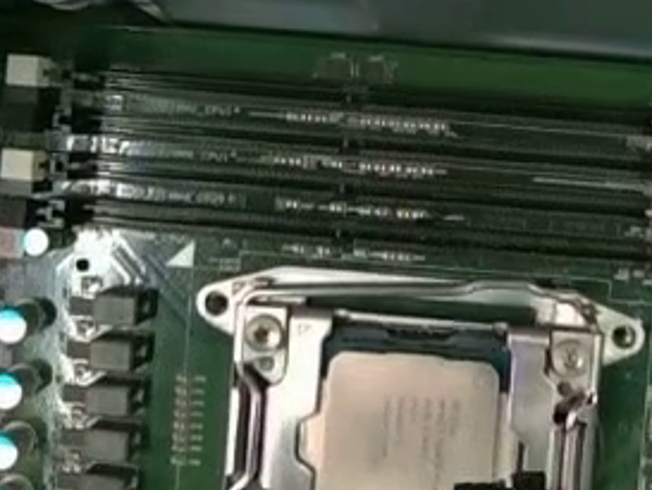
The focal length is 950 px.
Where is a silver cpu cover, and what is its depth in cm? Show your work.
Position in the image: (388, 393)
Endpoints: (231, 424), (593, 449)
Size in pixels = sqrt((593 - 231)^2 + (449 - 424)^2) = 363 px
True size ≈ 8.2 cm
Distance from the camera = focal length * true size / size in pixels = 950 * 8.2 / 363 = 21.5 cm
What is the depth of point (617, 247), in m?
0.22
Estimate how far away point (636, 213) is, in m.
0.21
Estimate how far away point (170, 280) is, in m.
0.22
